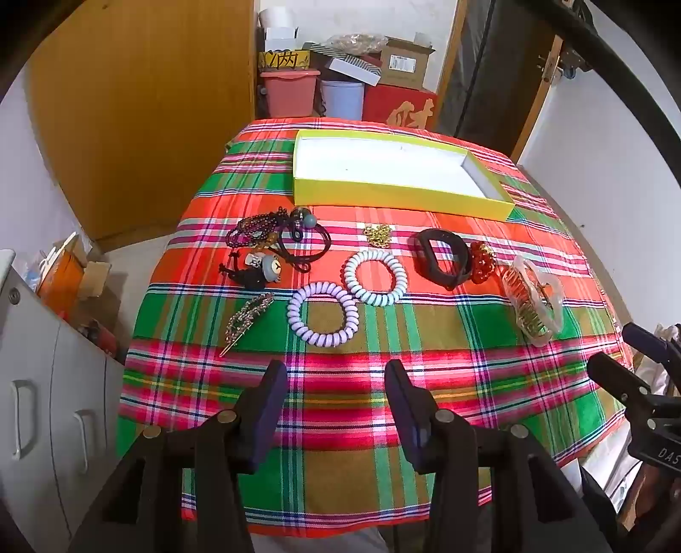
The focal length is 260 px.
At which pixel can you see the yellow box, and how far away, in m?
(395,195), 0.257 m

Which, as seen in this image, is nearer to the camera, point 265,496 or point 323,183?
point 265,496

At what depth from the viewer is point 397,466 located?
5.32 inches

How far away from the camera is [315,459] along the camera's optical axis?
136mm

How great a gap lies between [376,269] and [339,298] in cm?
4.7

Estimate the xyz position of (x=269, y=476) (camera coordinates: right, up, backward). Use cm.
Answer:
(-4.1, -10.7, -12.6)

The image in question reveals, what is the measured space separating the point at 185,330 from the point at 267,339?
66 mm

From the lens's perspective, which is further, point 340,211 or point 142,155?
point 142,155

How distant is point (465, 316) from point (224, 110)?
796 mm

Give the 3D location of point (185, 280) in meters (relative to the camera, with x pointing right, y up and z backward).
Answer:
(-0.131, 0.014, -0.198)

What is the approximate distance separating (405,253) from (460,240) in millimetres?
61

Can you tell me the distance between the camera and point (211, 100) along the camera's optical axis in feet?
1.708

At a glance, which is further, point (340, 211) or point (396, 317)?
point (340, 211)

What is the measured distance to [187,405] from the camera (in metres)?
0.144

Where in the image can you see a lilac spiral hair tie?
(322,314)

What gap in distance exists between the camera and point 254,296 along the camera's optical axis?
0.646 ft

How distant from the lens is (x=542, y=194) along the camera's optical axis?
4.680ft

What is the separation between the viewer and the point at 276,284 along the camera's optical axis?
0.672ft

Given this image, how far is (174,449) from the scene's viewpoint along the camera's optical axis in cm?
6.1
